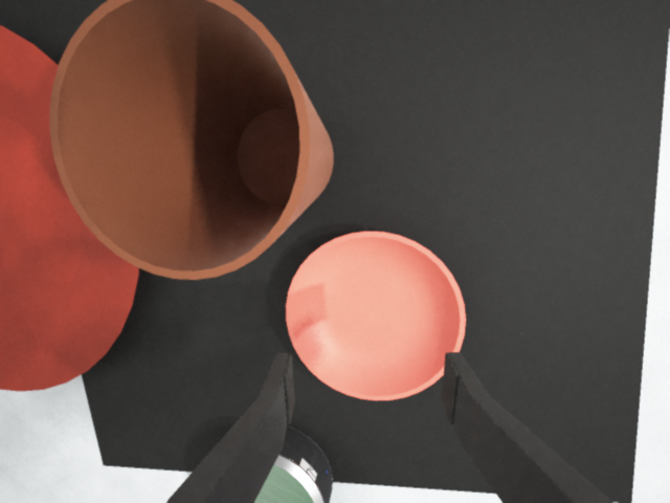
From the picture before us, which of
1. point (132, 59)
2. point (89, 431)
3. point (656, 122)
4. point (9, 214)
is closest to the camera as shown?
point (132, 59)

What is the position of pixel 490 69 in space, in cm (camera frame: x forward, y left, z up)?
(19.3, -8.3, 9.7)

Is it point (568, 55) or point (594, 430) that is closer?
point (568, 55)

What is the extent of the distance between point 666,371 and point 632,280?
0.193ft

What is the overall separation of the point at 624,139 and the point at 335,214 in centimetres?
15.9

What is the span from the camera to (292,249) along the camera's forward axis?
233 millimetres

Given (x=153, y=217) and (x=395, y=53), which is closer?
(x=153, y=217)

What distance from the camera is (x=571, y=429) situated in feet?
0.738

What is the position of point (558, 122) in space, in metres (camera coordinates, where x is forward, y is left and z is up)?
(0.193, -0.119, 0.069)

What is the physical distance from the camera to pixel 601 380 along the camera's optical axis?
0.216 metres

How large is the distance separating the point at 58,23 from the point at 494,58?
0.877 feet

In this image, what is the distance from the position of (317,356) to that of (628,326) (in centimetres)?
18.2

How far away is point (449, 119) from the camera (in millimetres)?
202

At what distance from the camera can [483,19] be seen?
189 millimetres

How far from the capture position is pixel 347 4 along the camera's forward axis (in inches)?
7.84

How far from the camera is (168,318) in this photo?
26.1 cm

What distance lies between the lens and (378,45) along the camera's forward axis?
200 millimetres
